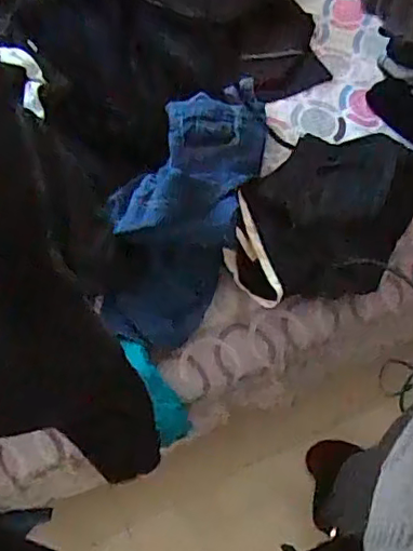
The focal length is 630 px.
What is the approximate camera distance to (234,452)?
1.44 meters

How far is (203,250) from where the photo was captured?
3.124ft

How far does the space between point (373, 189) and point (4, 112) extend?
0.60m

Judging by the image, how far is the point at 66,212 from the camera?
3.218 ft

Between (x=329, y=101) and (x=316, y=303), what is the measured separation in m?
0.41

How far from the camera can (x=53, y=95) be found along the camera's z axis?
1071 mm

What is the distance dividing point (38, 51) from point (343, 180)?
0.57 metres

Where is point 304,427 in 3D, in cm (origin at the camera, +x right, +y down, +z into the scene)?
(22.1, 34.2, 141.3)

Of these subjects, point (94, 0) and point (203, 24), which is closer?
point (94, 0)

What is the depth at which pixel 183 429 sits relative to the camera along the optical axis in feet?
3.19

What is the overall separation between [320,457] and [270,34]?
0.85 m

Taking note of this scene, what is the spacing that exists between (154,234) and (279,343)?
25.7 centimetres

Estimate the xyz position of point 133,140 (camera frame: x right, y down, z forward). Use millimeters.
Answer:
(-128, -238, 1126)

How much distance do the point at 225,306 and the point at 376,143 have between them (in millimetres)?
386

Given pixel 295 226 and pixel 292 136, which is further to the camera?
pixel 292 136

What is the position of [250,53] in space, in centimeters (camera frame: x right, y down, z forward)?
(8.6, -43.6, 123.6)

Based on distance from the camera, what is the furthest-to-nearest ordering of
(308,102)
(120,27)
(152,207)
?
(308,102)
(120,27)
(152,207)

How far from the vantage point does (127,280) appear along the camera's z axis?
3.130 ft

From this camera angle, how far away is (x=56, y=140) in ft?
3.51

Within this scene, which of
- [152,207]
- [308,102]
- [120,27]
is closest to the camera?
[152,207]

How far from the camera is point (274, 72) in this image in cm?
127.7

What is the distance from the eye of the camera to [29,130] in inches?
41.28

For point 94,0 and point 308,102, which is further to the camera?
point 308,102
